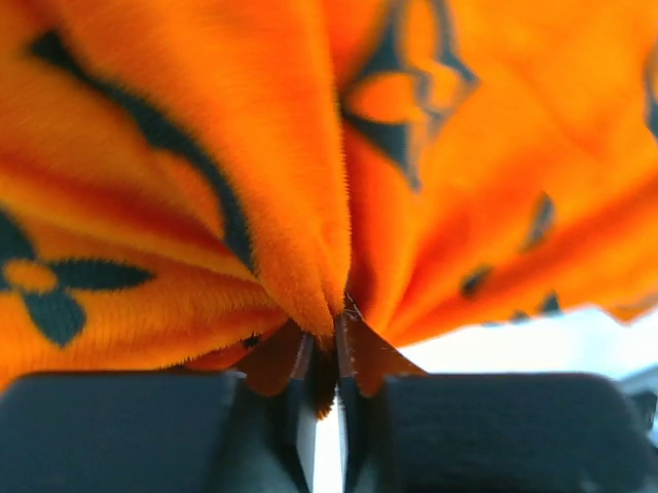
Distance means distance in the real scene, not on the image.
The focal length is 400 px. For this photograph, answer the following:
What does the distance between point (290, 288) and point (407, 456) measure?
96 mm

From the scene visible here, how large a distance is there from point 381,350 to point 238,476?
0.173ft

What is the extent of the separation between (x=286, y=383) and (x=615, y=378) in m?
0.58

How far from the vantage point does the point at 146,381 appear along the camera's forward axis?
34mm

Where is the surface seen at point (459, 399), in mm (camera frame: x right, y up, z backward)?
(10, -12, -33)

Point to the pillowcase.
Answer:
(309, 185)

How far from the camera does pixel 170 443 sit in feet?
0.10

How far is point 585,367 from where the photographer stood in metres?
0.47

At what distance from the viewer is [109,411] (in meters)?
0.03

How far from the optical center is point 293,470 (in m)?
0.07

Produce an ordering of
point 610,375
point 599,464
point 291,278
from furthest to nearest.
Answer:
point 610,375
point 291,278
point 599,464

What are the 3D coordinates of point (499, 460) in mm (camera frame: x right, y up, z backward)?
(12, -15, -30)

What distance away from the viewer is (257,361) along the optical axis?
0.08 metres

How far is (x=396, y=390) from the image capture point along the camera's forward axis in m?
0.04

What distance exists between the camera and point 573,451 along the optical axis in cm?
3.0

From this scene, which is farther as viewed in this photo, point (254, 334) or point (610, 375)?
point (610, 375)

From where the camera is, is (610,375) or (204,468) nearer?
(204,468)
